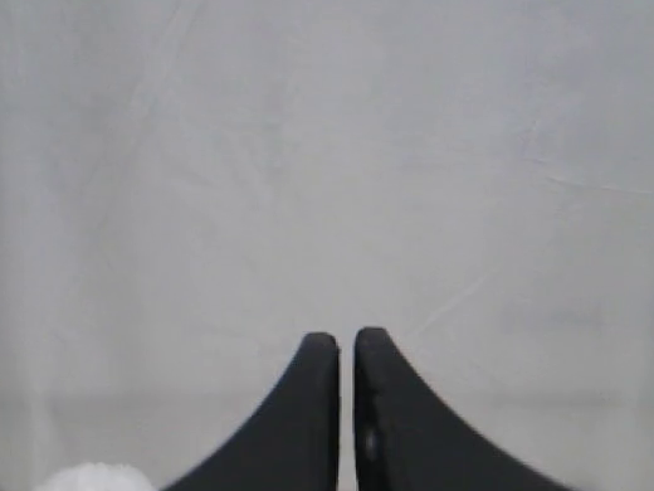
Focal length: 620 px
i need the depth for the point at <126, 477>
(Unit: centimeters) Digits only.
38.1
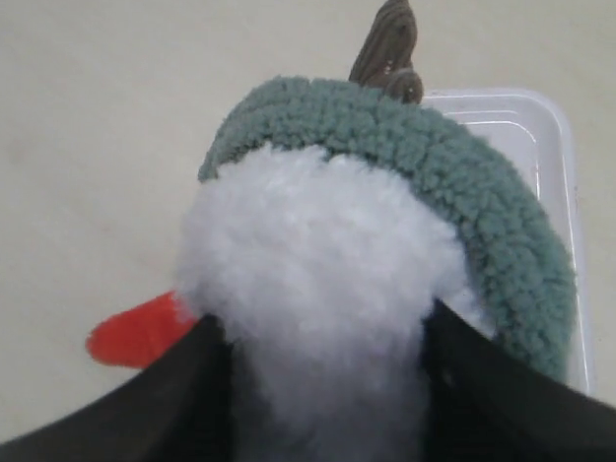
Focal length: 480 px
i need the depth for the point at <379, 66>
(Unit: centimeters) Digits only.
16.5
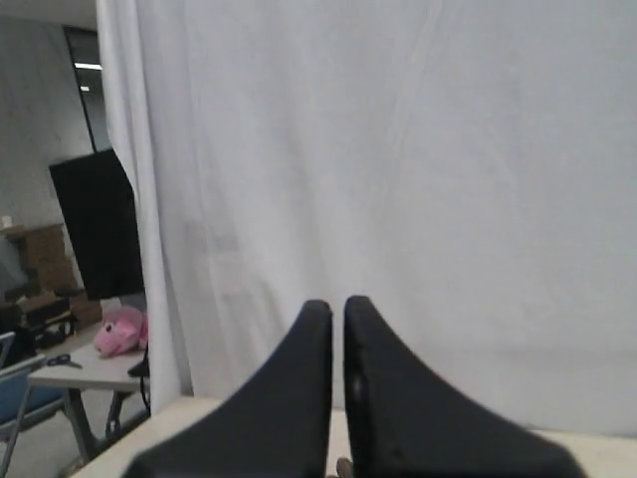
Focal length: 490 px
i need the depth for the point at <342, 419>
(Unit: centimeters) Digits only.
83.2
